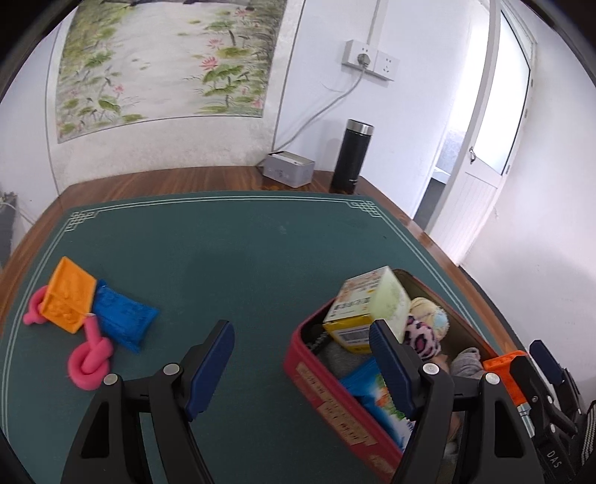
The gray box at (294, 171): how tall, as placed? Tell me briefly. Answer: I'd say 5.7 centimeters.
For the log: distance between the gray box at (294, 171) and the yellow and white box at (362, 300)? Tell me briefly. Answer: About 43.0 centimeters apart.
